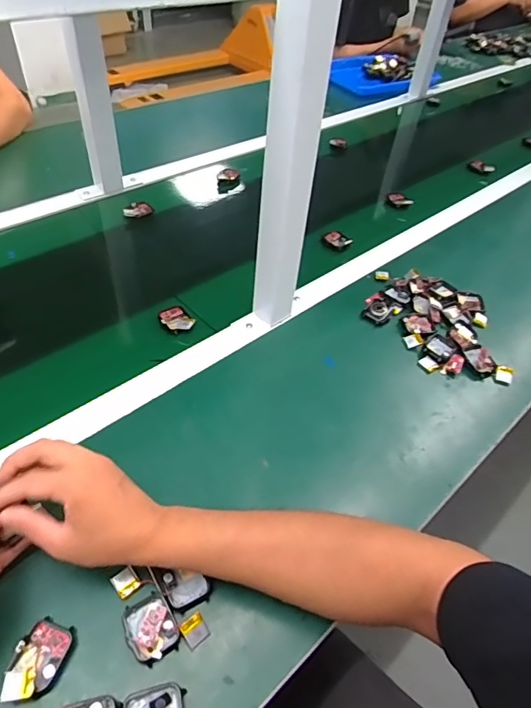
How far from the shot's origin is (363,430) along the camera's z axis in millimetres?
532

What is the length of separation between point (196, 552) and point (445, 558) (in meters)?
0.19

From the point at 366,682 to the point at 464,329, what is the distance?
470 mm

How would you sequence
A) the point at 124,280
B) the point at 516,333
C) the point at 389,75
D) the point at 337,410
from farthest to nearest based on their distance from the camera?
the point at 389,75, the point at 124,280, the point at 516,333, the point at 337,410

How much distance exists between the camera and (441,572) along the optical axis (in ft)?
1.16

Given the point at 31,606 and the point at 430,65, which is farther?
the point at 430,65

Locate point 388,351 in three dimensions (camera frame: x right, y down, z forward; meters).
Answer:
(0.161, -0.003, 0.615)

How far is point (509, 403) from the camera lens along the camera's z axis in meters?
0.59

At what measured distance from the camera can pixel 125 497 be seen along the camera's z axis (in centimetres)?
37.6

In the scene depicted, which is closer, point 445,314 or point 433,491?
point 433,491

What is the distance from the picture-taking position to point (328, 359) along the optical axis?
0.59 m

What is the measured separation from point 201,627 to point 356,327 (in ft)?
1.32

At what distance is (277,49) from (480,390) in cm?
44.1

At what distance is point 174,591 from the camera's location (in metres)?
0.40

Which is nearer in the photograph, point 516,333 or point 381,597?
point 381,597

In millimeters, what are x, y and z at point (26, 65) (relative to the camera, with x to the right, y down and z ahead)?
(-1148, -1382, 2244)

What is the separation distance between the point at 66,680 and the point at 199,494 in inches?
7.04

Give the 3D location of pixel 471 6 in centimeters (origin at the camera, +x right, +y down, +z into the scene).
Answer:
(75.7, -127.9, 172.4)

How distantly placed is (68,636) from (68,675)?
0.03 metres

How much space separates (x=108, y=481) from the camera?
0.37 m

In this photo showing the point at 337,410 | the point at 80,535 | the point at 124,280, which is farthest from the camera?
the point at 124,280

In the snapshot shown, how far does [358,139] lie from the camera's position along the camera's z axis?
5.153 feet

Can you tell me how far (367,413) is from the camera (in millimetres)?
548
